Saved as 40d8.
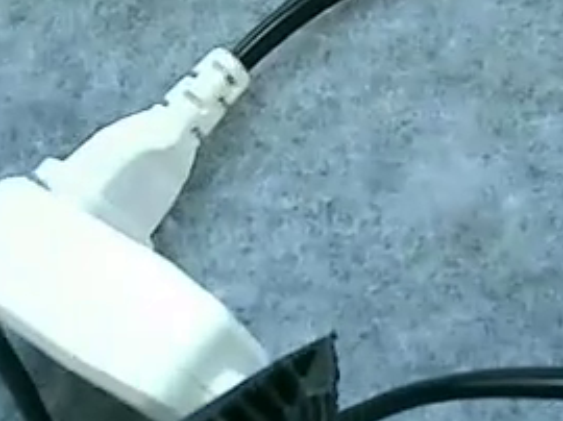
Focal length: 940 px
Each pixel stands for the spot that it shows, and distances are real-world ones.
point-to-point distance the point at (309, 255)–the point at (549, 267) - 3.7cm.
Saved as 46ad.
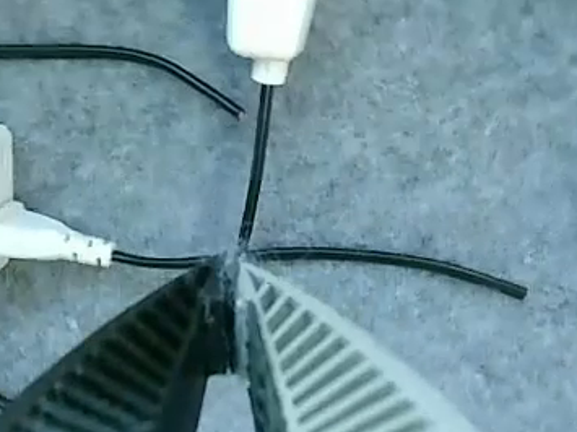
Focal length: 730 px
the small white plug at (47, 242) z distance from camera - 22.0cm.
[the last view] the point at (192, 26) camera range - 21.7cm.
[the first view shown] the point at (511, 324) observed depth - 13.5cm.
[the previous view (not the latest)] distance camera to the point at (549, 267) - 13.5cm.
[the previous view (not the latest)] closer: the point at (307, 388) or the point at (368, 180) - The point at (307, 388).
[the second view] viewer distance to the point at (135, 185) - 23.3cm.
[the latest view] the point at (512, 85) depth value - 21.5cm.
